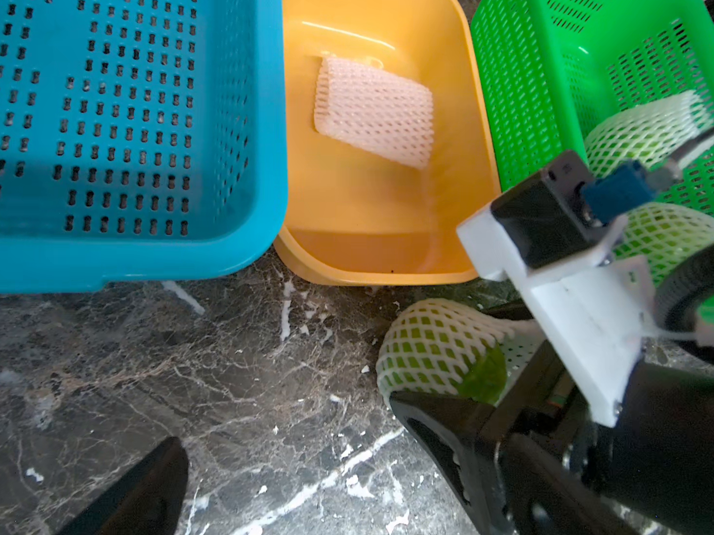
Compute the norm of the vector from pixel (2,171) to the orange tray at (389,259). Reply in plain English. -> As the crow flies, pixel (2,171) to the orange tray at (389,259) is 25.0 centimeters.
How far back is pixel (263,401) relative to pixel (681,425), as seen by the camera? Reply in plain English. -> The front-to-back separation from pixel (681,425) back to pixel (263,401) is 9.0 centimeters.
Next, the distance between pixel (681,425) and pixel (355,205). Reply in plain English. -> In the real scene, pixel (681,425) and pixel (355,205) are separated by 20.8 centimeters, point to point.
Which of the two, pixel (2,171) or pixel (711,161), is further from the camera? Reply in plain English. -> Between pixel (2,171) and pixel (711,161), the object deeper in the scene is pixel (711,161).
